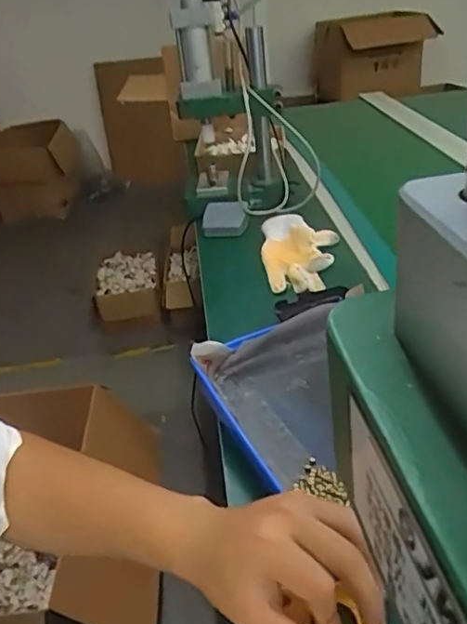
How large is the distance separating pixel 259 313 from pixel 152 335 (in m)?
1.151

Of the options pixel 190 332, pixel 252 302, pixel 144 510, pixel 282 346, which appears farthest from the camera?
pixel 190 332

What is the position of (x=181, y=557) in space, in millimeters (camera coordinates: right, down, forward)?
(-37, 173, 409)

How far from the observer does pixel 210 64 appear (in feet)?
3.242

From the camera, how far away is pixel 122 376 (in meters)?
2.099

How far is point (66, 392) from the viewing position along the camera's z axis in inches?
51.96

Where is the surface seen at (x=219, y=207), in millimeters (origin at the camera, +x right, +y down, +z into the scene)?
(-26, -195, 1048)

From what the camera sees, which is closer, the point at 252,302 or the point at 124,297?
the point at 252,302

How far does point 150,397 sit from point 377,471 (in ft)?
6.564

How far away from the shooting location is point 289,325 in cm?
69.8

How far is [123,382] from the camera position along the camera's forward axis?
2098 mm

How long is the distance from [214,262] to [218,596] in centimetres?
70.1

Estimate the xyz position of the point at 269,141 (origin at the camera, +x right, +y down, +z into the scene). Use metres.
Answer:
(0.071, -0.335, 1.099)

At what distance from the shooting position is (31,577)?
4.090ft

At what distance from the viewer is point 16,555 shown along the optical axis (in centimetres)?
128.1

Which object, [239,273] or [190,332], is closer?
[239,273]

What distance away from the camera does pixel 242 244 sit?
3.251 ft

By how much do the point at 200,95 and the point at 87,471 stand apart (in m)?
0.695

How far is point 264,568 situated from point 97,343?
6.125 ft

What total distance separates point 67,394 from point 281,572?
3.501 ft

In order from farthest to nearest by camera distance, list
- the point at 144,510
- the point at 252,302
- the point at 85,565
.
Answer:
the point at 85,565, the point at 252,302, the point at 144,510

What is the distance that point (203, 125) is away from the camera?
3.418ft
